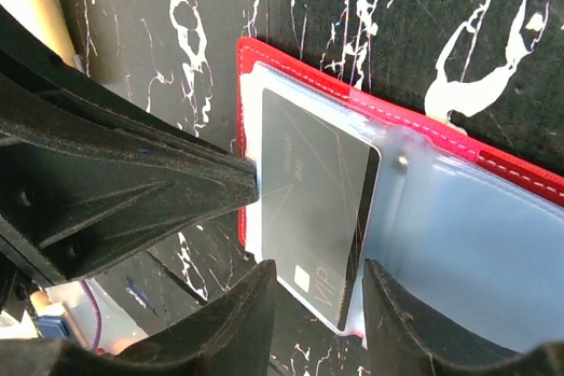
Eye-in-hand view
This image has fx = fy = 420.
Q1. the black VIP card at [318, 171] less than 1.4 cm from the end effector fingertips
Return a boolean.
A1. false

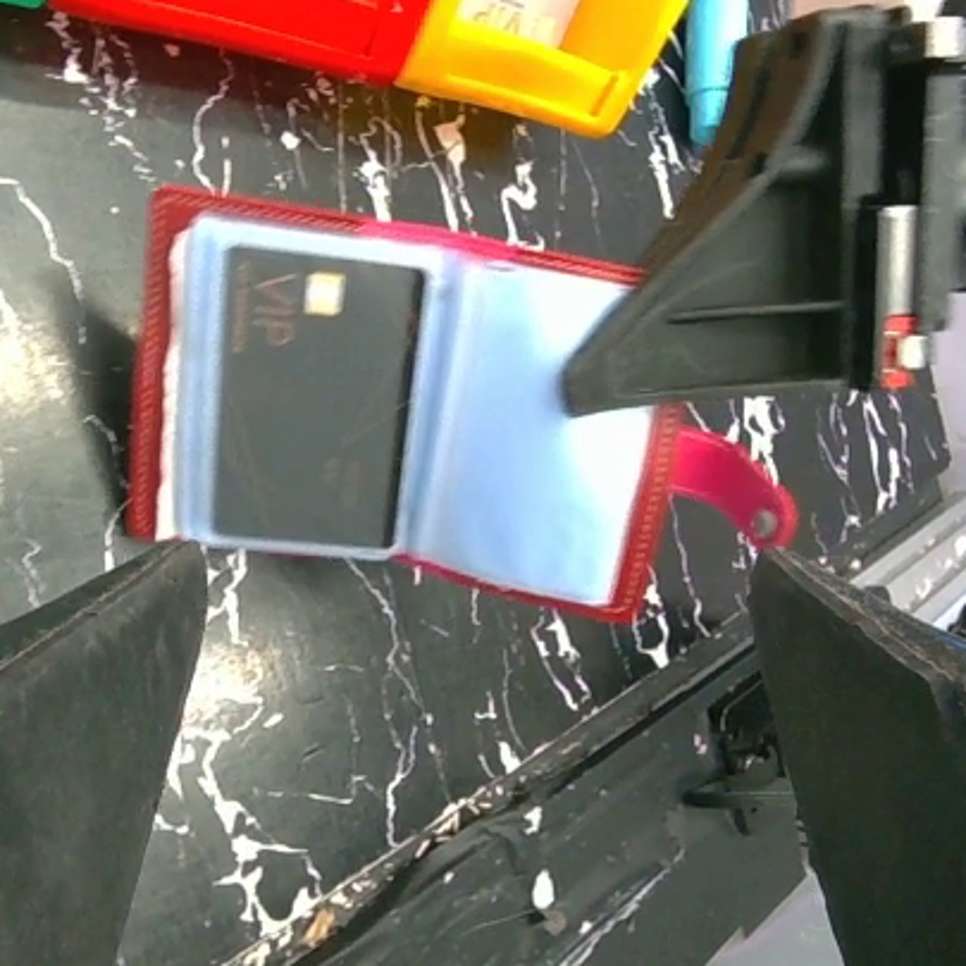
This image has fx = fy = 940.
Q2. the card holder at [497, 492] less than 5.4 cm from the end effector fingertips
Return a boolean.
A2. false

